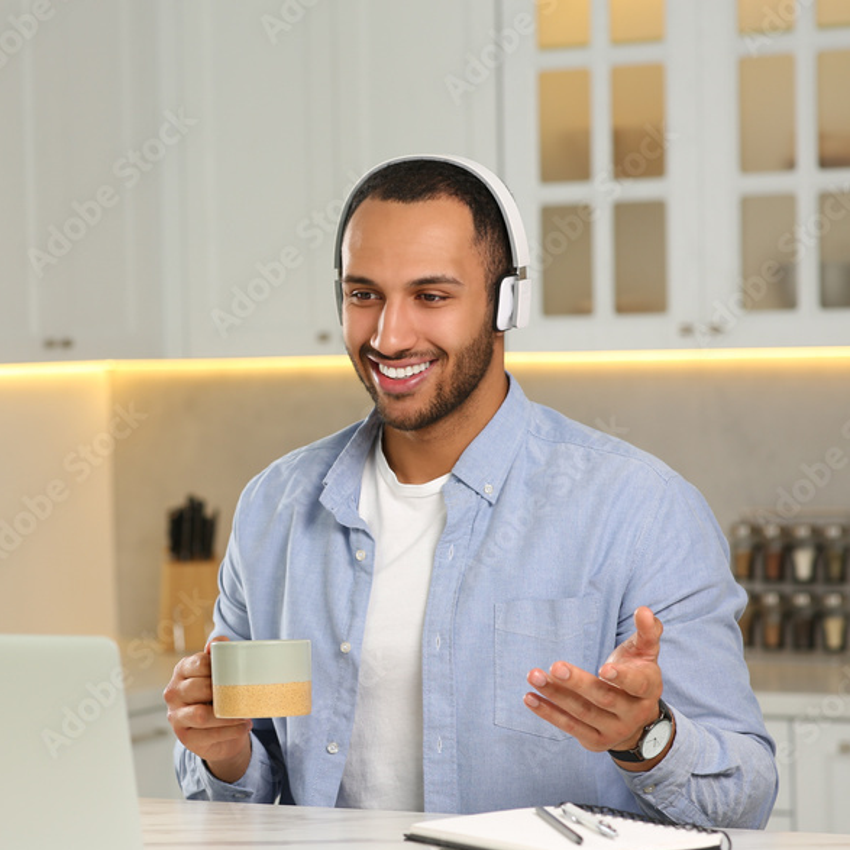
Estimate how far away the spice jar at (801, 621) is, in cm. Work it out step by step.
Edges: (803, 591), (800, 651)
Real size across the view ≈ 13.4 cm
Size in pixels = √((803 - 800)² + (651 - 591)²) = 60 px
Focal length ≈ 1720 px
Depth = focal length · real size / size in pixels = 1720 · 13.4 / 60 = 384.1 cm
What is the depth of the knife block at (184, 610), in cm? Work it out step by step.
Edges: (192, 560), (185, 651)
Real size across the view ≈ 22.5 cm
Size in pixels = √((192 - 185)² + (651 - 560)²) = 91 px
Depth = focal length · real size / size in pixels = 1720 · 22.5 / 91 = 425.3 cm
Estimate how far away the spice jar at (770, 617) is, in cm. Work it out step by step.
Edges: (771, 591), (771, 650)
Real size across the view ≈ 13.0 cm
Size in pixels = 650 - 591 = 59 px
Depth = focal length · real size / size in pixels = 1720 · 13.0 / 59 = 379.0 cm
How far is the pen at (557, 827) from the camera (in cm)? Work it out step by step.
Edges: (535, 808), (582, 843)
Real size across the view ≈ 4.7 cm
Size in pixels = √((582 - 535)² + (843 - 808)²) = 59 px
Depth = focal length · real size / size in pixels = 1720 · 4.7 / 59 = 137.0 cm
